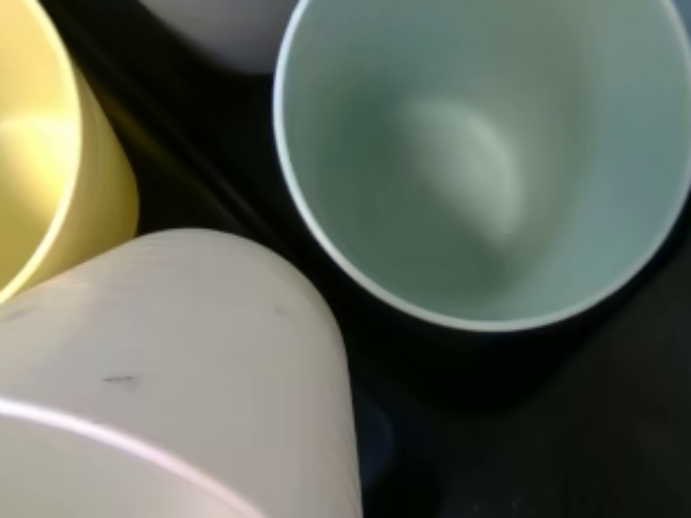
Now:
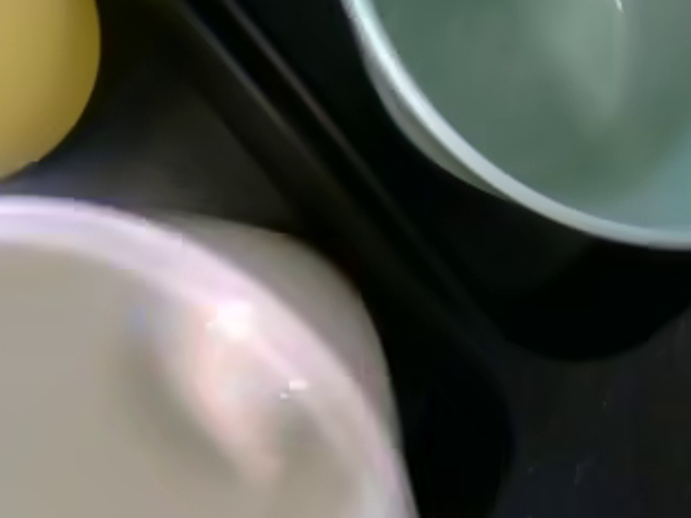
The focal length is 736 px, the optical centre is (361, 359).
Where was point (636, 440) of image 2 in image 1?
[553, 479]
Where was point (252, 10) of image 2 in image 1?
[244, 184]
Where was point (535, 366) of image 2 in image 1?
[468, 425]
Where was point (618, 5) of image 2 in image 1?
[501, 164]
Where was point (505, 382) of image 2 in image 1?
[447, 439]
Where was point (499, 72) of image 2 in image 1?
[421, 215]
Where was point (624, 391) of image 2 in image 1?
[539, 440]
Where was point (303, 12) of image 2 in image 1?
[280, 183]
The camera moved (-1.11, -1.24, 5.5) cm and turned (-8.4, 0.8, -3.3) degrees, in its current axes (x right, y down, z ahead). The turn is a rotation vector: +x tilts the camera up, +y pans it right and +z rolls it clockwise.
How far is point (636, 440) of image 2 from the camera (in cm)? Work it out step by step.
Match in image 1: (553, 479)
Lens distortion: small
Corrected for the turn = (553, 479) rotated by (8.4, -0.8, 3.3) degrees = (535, 380)
Parallax in x = 535 - 636 = -101 px
Pixels from centre = 535 - 361 = 174 px
Depth = (focal length * move right - pixels from centre * move ahead) / parallax = (736 * (-1.11) - 174 * 5.5) / (-101) = (-816.96 - 957) / (-101) = -1773.96 / (-101) = 17.6 cm
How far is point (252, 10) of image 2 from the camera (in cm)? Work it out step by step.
Match in image 1: (244, 184)
Lens distortion: small
Corrected for the turn = (244, 184) rotated by (8.4, -0.8, 3.3) degrees = (242, 57)
Parallax in y = 57 - 10 = 47 px
Pixels from centre = 57 - 359 = -302 px
Depth = (focal length * move down - pixels from centre * move ahead) / parallax = (736 * (-1.24) - (-302) * 5.5) / 47 = (-912.64 - (-1661)) / 47 = 748.36 / 47 = 15.9 cm
